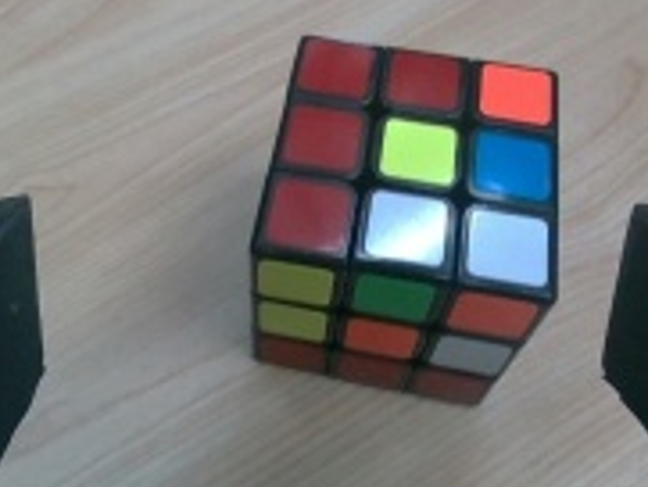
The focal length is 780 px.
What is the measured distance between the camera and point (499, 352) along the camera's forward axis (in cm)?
16.2

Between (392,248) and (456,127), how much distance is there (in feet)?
0.105

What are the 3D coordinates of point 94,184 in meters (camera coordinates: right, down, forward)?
(-0.065, -0.017, 0.213)

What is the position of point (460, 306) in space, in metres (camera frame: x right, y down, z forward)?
(0.025, 0.012, 0.148)

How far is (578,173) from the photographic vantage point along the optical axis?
0.740 feet

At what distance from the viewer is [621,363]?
99 millimetres

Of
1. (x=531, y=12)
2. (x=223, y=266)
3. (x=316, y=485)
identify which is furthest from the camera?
(x=531, y=12)

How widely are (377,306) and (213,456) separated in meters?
0.057

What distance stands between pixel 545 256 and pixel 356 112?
46mm

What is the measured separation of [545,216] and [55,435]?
0.119 m

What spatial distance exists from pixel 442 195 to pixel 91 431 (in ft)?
0.321

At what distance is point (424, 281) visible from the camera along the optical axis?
143mm

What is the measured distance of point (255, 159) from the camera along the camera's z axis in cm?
22.1

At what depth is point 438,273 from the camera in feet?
0.467

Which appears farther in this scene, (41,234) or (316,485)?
(41,234)

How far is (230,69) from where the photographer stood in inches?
9.33

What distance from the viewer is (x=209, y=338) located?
0.193 m

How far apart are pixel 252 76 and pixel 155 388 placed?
101 mm

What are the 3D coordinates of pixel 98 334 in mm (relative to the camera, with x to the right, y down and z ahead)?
(-57, 23, 191)

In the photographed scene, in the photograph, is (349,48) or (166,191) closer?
(349,48)

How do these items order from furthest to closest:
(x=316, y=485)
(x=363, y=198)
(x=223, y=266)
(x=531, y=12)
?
(x=531, y=12)
(x=223, y=266)
(x=316, y=485)
(x=363, y=198)

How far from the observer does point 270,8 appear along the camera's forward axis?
0.823 ft

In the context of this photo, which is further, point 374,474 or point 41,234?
point 41,234
